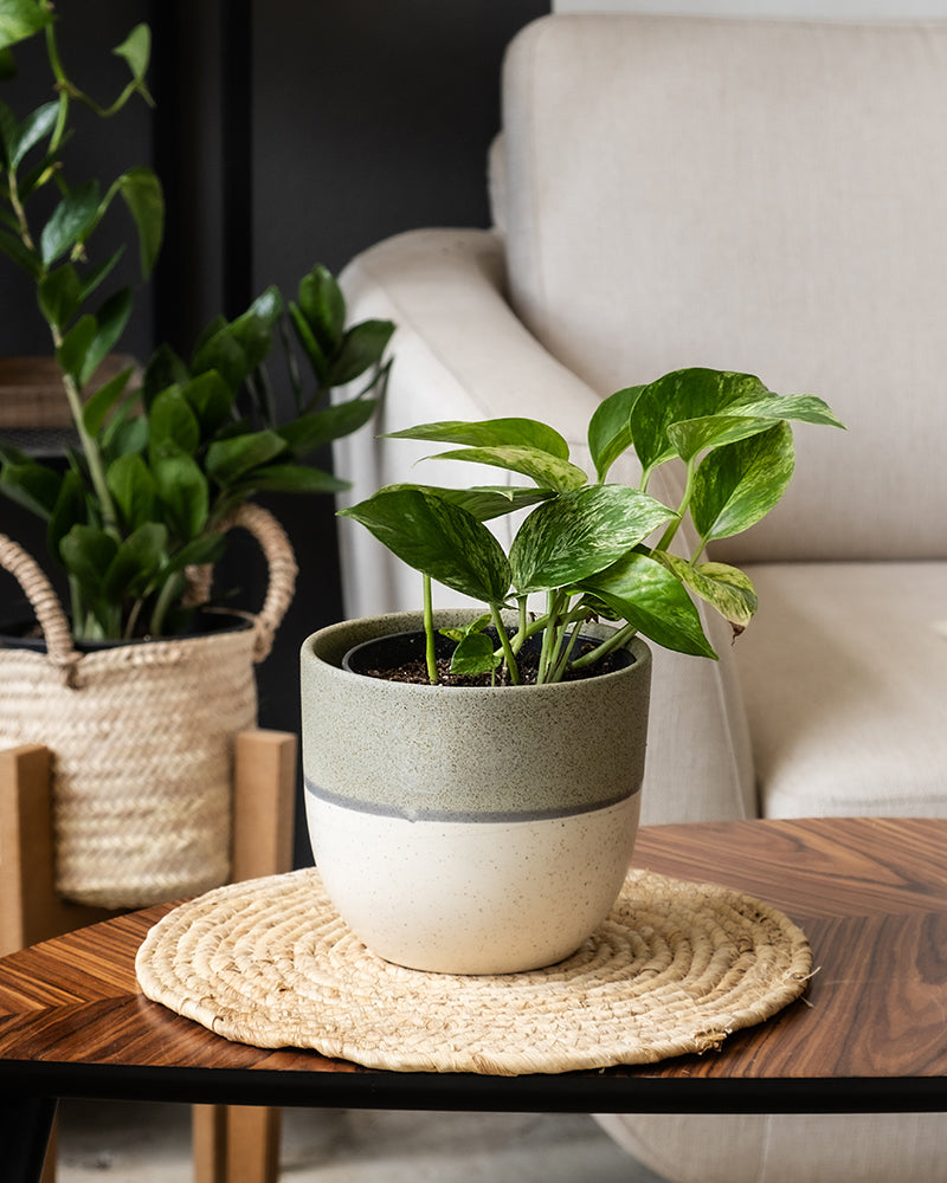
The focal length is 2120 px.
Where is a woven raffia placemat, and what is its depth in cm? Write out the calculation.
Position in the image: (482, 1020)
Opposite edges: (141, 977), (804, 982)
Span in the image = sqrt((804 - 141)^2 + (982 - 977)^2) = 663 px
True span ≈ 34.3 cm
Depth = focal length * true span / span in the image = 2120 * 34.3 / 663 = 109.7 cm
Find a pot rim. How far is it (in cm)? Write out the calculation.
Position in the image: (400, 622)
Opposite edges: (303, 641), (649, 667)
Span in the image = sqrt((649 - 303)^2 + (667 - 641)^2) = 347 px
True span ≈ 19.0 cm
Depth = focal length * true span / span in the image = 2120 * 19.0 / 347 = 116.1 cm
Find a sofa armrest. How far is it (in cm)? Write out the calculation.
Position in the image: (515, 381)
Opposite edges: (368, 253), (723, 816)
Span in the image = sqrt((723 - 368)^2 + (816 - 253)^2) = 666 px
True span ≈ 65.2 cm
Depth = focal length * true span / span in the image = 2120 * 65.2 / 666 = 207.5 cm
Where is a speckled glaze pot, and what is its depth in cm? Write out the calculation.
Position in the image: (469, 806)
Opposite edges: (305, 745), (629, 859)
Span in the image = sqrt((629 - 305)^2 + (859 - 745)^2) = 343 px
True span ≈ 17.4 cm
Depth = focal length * true span / span in the image = 2120 * 17.4 / 343 = 107.5 cm
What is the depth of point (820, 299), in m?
2.524
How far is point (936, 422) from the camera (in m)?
2.534
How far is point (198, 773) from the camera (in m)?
2.160
